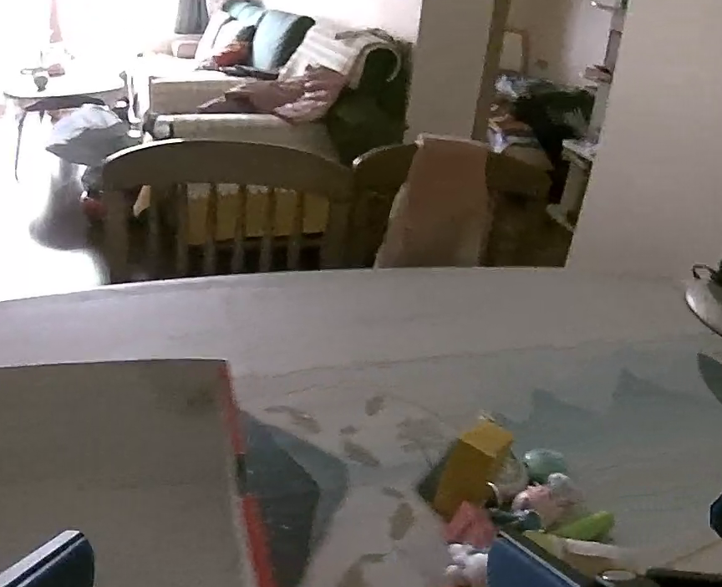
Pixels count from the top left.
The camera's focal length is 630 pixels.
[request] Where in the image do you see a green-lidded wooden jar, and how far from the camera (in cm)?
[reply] This image doesn't seem to have a green-lidded wooden jar in it.
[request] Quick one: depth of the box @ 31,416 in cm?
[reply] 35.4 centimetres
